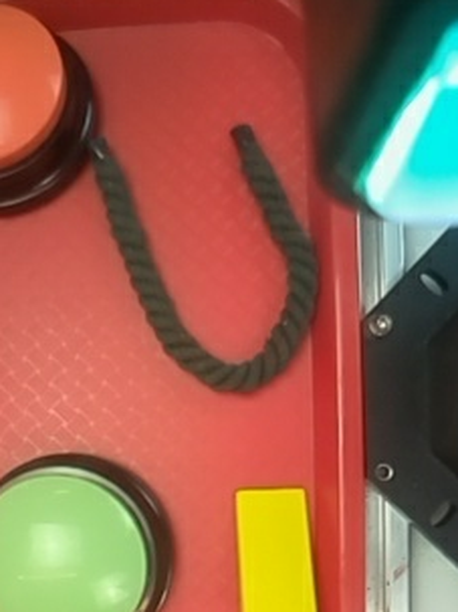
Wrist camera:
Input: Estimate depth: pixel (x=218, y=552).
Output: roughly 0.269 m
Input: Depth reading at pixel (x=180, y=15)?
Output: roughly 0.319 m
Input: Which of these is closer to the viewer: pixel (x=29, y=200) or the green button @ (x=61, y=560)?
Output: the green button @ (x=61, y=560)
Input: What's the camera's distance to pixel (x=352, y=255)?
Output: roughly 0.289 m
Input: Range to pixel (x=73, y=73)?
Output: roughly 0.294 m
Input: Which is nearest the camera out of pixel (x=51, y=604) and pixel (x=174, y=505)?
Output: pixel (x=51, y=604)
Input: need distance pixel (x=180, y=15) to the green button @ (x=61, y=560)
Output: roughly 0.240 m
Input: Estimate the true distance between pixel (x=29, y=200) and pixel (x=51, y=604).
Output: roughly 0.169 m
